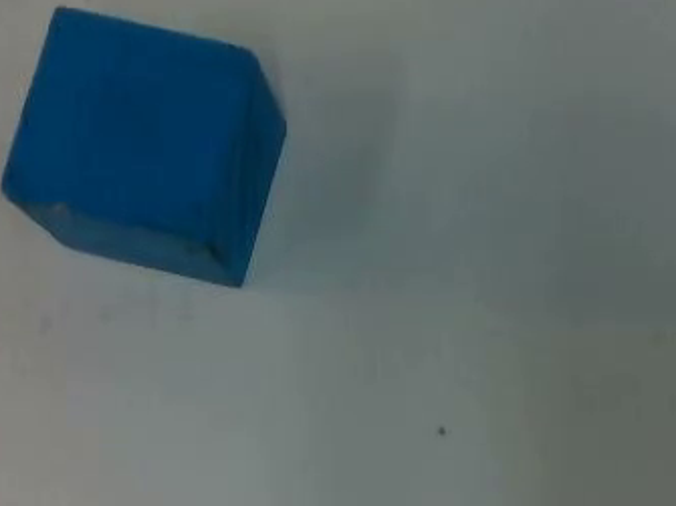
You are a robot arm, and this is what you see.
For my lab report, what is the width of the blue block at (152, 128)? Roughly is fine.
65 mm
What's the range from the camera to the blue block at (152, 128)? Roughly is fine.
295 mm
